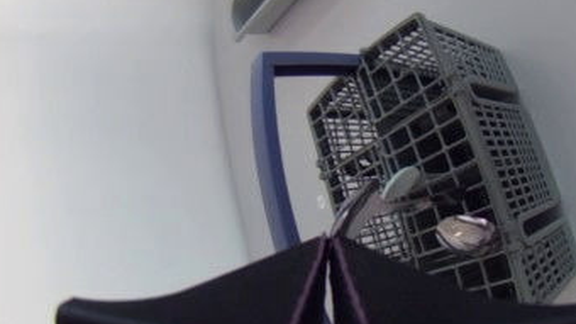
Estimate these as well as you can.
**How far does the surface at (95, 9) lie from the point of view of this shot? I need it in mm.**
Its depth is about 775mm.

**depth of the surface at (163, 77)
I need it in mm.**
Somewhere near 809mm.

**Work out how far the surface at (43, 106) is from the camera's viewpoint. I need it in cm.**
That's 64.6cm.

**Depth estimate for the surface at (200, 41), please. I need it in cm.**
It's 89.6cm away.

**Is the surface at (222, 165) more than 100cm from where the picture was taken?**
No

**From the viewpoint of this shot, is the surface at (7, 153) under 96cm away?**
Yes

